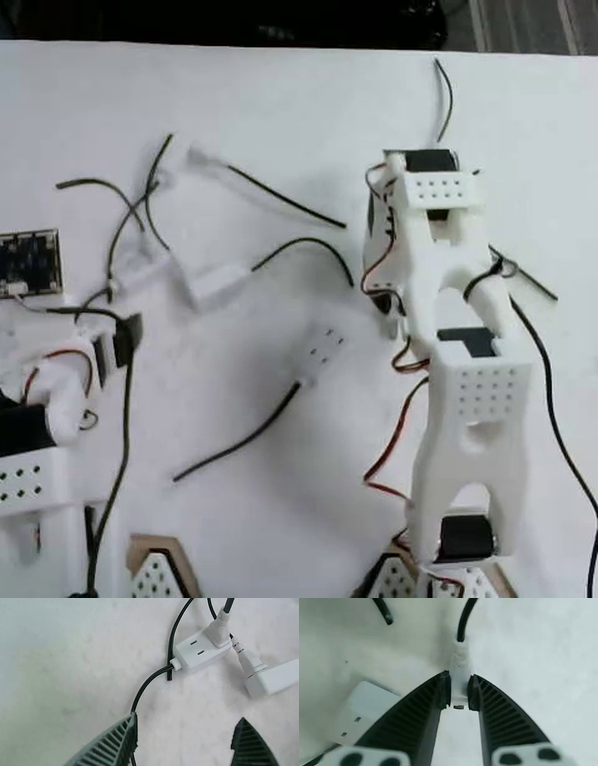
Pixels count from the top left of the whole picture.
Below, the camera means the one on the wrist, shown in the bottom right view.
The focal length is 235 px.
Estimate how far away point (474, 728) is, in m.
0.169
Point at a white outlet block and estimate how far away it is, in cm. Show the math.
Position in the image: (364, 709)
Endpoints: (333, 737), (382, 688)
Span in the image = sqrt((382 - 333)**2 + (737 - 688)**2) = 69 px
True span ~ 4.5 cm
Depth = focal length * true span / span in the image = 235 * 4.5 / 69 = 15.3 cm
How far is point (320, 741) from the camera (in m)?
0.185
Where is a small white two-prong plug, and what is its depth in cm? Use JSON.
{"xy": [460, 663], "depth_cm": 12.0}
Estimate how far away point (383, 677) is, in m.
0.136
